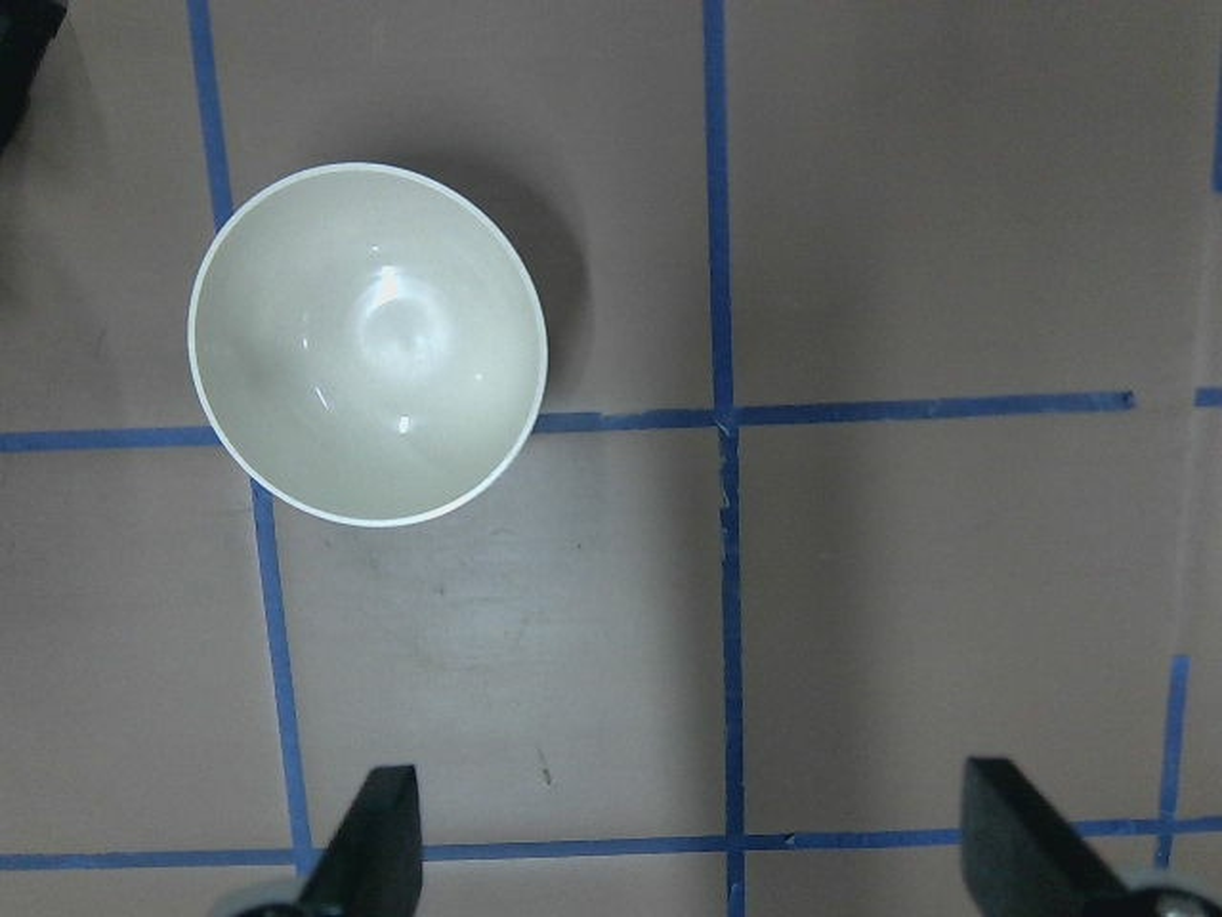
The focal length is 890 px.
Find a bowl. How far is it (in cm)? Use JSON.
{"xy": [367, 339], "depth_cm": 44.3}
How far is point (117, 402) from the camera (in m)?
0.45
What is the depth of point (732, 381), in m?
0.45
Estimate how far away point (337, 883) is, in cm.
11.2
